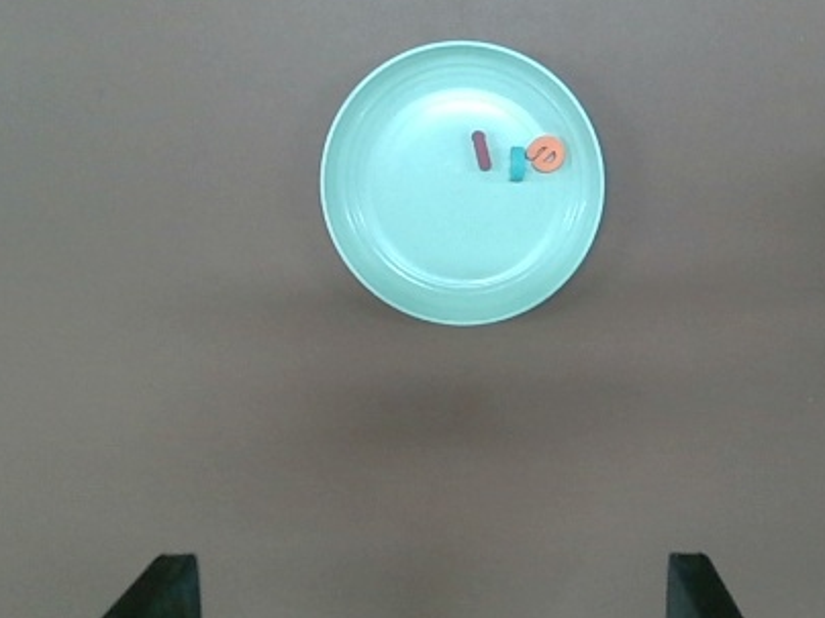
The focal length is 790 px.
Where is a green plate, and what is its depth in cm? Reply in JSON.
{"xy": [460, 243], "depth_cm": 57.6}
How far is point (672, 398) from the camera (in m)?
0.606
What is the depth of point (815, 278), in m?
0.588
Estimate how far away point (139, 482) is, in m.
0.619
